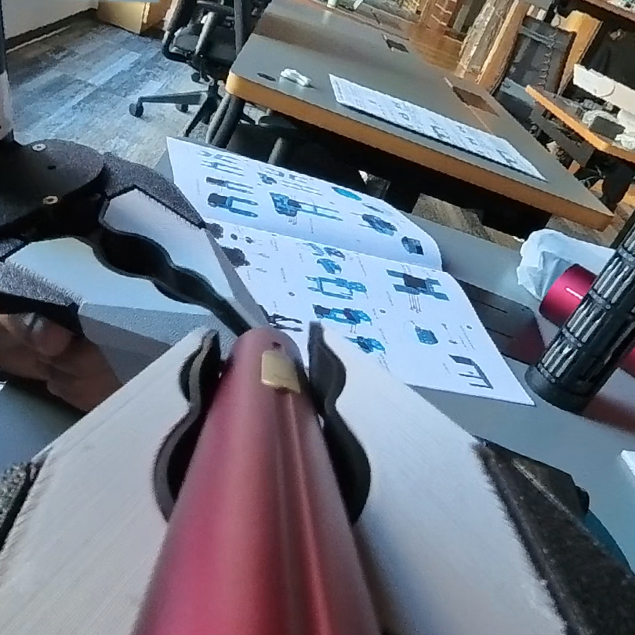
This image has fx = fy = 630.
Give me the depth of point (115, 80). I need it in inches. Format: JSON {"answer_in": 141.4}
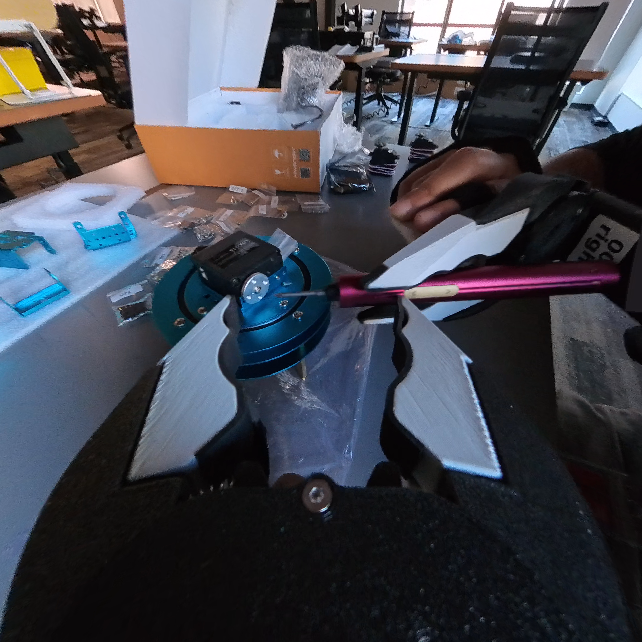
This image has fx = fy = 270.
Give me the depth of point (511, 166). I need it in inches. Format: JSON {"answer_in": 7.2}
